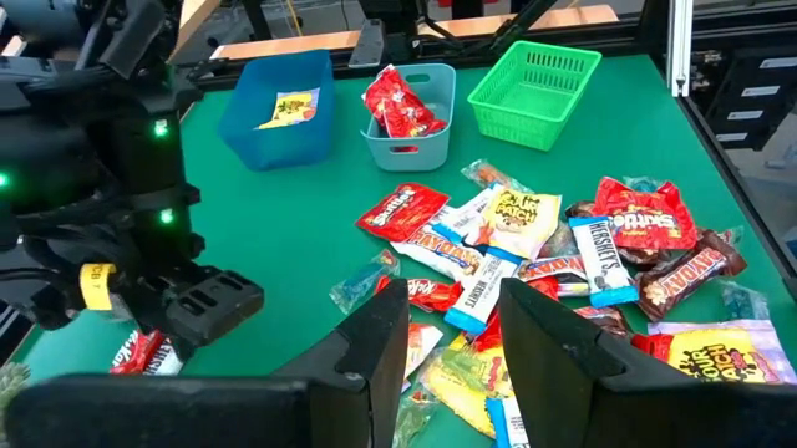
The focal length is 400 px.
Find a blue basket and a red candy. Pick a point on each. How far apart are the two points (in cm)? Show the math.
Blue basket: at (292, 144), depth: about 49.7 cm
Red candy: at (651, 218), depth: about 35.3 cm
Gap across the image: about 36.8 cm
Depth gap = 49.7 - 35.3 = 14.4 cm
Total distance = sqrt(gap across the image^2 + depth gap^2) = sqrt(36.8^2 + 14.4^2) = 39.5 cm
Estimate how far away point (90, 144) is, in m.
0.21
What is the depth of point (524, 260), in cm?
36.9
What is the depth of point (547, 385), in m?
0.07
